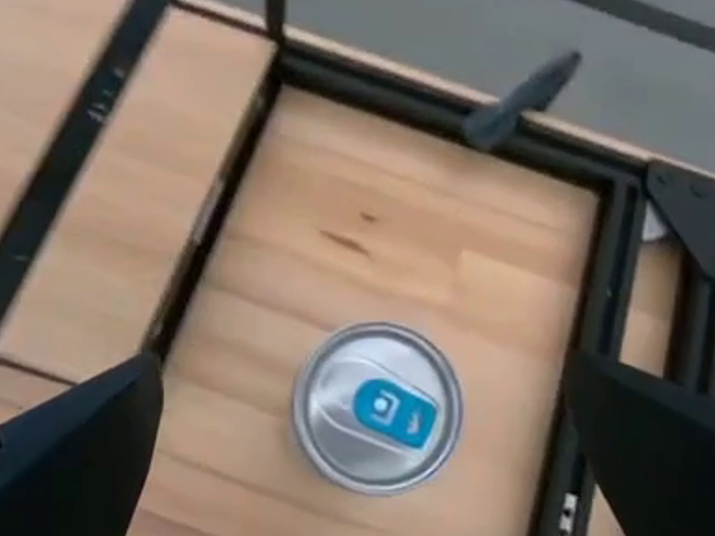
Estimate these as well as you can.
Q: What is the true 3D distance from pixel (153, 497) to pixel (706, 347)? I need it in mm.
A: About 298 mm.
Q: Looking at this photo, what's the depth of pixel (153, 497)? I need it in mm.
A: About 289 mm from the camera.
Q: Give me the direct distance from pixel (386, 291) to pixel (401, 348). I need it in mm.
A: Somewhere around 39 mm.
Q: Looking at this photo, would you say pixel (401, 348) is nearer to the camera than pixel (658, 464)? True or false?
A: False.
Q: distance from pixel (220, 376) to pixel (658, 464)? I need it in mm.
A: About 253 mm.
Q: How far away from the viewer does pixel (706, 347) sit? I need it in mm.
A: About 333 mm from the camera.
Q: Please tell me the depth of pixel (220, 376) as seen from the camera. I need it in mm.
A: I'd estimate 311 mm.
